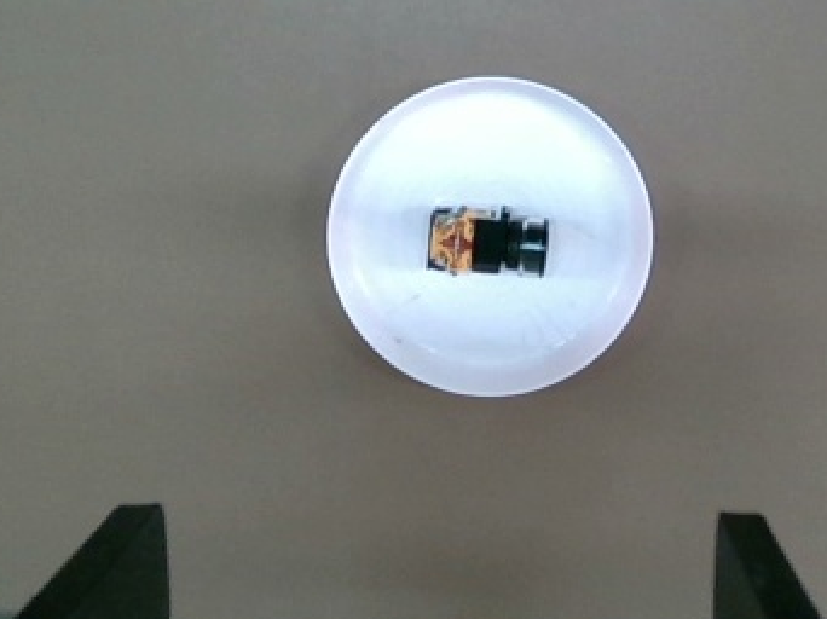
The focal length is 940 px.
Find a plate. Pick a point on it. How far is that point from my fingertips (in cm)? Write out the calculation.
Where the fingertips would meet: at (449, 535), depth ≈ 16.4 cm
Plate: at (487, 143), depth ≈ 54.3 cm
Forward = object depth - fingertip depth = 54.3 - 16.4 = 37.9 cm
Right of the fingertips ≈ -0.3 cm
Down from the fingertips ≈ -8.9 cm
Distance = √(forward² + right² + down²) = √(37.9² + (-0.3)² + (-8.9)²) = 38.9 cm
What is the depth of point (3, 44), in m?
0.523
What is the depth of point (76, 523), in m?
0.570
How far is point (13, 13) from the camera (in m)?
0.521
